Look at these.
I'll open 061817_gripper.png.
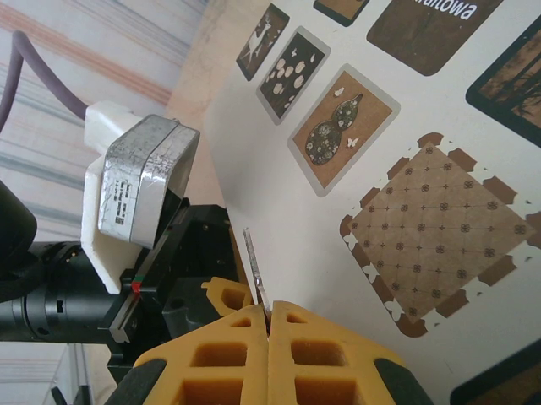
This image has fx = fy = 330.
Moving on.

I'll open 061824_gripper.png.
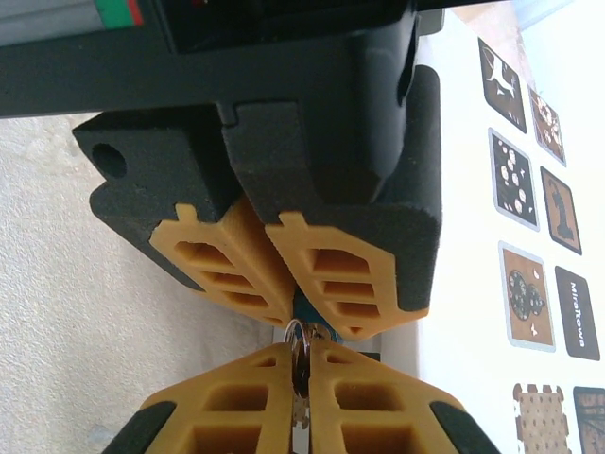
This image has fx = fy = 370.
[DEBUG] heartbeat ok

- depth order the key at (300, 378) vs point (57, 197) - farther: point (57, 197)
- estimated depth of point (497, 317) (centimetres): 13.3
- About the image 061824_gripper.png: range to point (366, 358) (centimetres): 8.1
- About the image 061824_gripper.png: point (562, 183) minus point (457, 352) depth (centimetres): 8.4
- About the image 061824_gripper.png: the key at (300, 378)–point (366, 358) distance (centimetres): 1.5
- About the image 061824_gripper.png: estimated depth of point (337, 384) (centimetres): 7.1
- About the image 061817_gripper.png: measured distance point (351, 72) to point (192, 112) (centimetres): 42.3
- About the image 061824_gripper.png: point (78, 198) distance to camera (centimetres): 13.5
